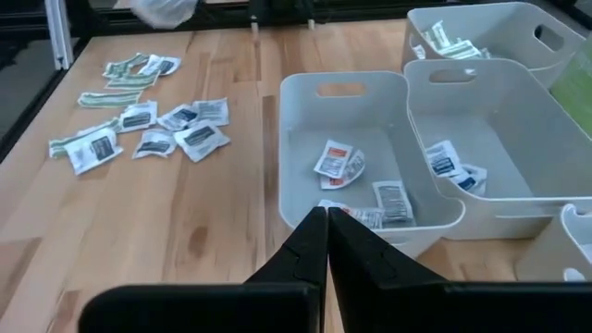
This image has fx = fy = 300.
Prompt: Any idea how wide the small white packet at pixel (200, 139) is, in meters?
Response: The small white packet at pixel (200, 139): about 0.050 m.

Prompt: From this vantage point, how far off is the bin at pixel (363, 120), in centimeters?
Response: About 37.5 cm from the camera.

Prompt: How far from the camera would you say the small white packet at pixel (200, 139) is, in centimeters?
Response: The depth is 37.5 cm.

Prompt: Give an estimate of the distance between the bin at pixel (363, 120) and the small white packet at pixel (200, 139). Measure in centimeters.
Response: 20.5 cm

